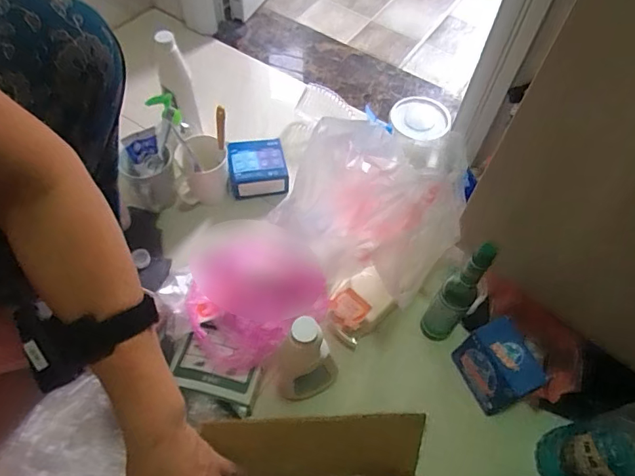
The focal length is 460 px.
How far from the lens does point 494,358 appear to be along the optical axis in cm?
61.3

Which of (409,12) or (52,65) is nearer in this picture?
(52,65)

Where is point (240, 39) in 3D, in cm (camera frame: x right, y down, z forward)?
(-18.4, -47.8, 111.3)

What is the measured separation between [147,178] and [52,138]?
442 millimetres

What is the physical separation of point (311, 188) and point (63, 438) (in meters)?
0.452

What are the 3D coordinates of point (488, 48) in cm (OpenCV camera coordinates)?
(28.2, -31.2, 74.5)

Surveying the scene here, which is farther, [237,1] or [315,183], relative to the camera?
[237,1]

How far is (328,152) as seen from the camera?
2.065 ft

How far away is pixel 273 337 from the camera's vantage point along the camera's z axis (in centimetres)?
59.6

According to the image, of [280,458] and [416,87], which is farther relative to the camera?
[416,87]

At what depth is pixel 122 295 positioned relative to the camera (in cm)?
34.9

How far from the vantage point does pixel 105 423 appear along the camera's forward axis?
2.002 ft

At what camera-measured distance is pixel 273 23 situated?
114.0cm

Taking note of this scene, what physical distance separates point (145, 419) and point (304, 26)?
1.021m

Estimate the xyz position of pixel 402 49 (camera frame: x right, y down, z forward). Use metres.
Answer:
(0.212, -0.468, 1.131)

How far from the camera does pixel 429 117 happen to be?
89.2 cm

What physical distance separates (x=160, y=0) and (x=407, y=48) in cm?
60.5

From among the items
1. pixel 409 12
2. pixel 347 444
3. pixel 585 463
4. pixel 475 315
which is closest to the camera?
pixel 347 444

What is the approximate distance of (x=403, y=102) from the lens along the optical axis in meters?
0.917

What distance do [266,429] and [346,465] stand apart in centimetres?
9.8

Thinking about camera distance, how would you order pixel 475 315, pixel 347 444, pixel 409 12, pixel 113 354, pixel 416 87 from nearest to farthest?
1. pixel 113 354
2. pixel 347 444
3. pixel 475 315
4. pixel 416 87
5. pixel 409 12

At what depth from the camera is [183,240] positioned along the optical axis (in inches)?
33.79

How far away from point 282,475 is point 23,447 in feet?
1.012
